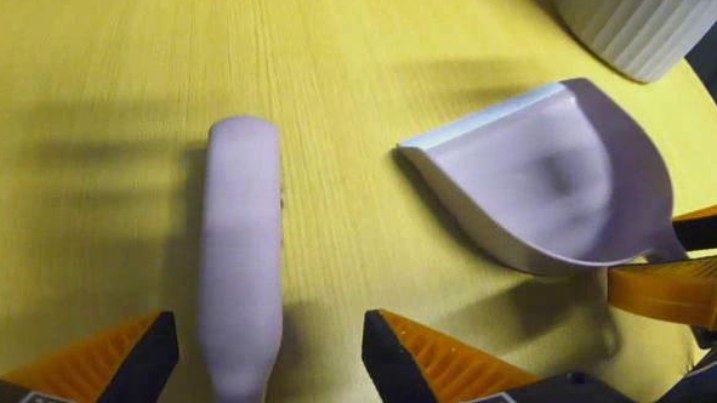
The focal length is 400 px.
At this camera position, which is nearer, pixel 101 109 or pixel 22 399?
pixel 22 399

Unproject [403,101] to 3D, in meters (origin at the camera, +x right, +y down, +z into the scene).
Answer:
(0.038, -0.089, 0.301)

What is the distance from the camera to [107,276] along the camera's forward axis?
0.20 m

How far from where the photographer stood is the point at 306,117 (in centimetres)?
27.4

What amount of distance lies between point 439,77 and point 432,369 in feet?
0.92

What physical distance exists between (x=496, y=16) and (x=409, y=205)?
0.30 m

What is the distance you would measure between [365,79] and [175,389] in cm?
28.7

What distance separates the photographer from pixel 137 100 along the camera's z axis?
248 millimetres

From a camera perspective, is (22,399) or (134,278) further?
(134,278)

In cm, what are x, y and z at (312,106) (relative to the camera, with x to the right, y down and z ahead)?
(-3.3, -8.0, 28.0)

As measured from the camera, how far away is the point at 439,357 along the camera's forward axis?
0.12 m

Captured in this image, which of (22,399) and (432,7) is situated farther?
(432,7)

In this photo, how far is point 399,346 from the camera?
12.7cm

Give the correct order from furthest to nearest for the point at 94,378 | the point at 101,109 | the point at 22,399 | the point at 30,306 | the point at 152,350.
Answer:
the point at 101,109, the point at 30,306, the point at 152,350, the point at 94,378, the point at 22,399

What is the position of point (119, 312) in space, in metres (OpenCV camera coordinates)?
(-0.137, 0.082, 0.193)

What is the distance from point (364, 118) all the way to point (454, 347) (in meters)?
0.21

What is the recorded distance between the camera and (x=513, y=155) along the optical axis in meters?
0.29

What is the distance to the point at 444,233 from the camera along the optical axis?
262mm

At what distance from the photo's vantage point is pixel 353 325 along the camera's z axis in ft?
0.74

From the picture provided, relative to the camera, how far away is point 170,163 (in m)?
0.24

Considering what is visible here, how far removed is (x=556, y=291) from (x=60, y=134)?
0.40 meters

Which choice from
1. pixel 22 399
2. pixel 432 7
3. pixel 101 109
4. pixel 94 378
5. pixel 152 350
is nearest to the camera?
pixel 22 399

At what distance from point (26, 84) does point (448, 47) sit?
396 mm
